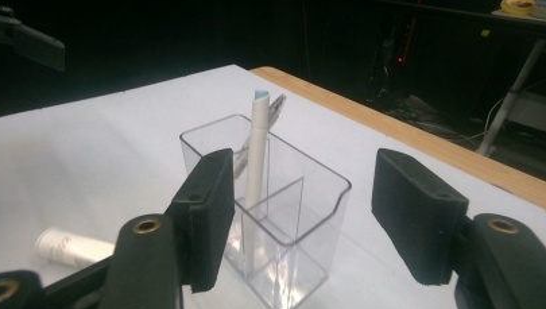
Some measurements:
Which one is more distant from the lens: pixel (82, 34) or pixel (419, 298)?
1: pixel (419, 298)
2: pixel (82, 34)
Answer: 2
Straight-line distance, pixel (250, 242) to pixel (419, 298)?
1: 0.032 m
2: 0.070 m
3: 0.150 m
4: 0.015 m
Answer: 3
Which is closer: pixel (503, 197), pixel (494, 95)?
1: pixel (494, 95)
2: pixel (503, 197)
Answer: 2
How far into the scene is pixel (250, 242), counting from the camera?
1: 0.198 m
2: 0.139 m
Answer: 1
Tell me the distance from the viewpoint to pixel (282, 73).
1: 0.698 m
2: 0.214 m
3: 0.387 m
Answer: 1
Work out how far pixel (387, 38) is from the camera's viewpoint.
1: 3.500 m
2: 1.886 m
3: 1.016 m
Answer: 2
